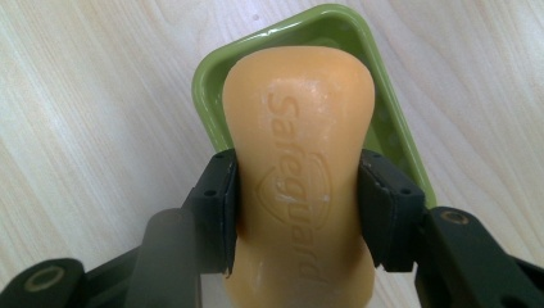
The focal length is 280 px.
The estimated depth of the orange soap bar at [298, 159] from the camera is 0.078 m.
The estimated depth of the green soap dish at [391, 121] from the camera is 0.137 m.
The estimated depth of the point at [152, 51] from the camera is 0.167 m.
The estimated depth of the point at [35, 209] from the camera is 0.172 m.
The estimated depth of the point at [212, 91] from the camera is 0.139 m.
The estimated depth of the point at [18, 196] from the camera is 0.171 m.
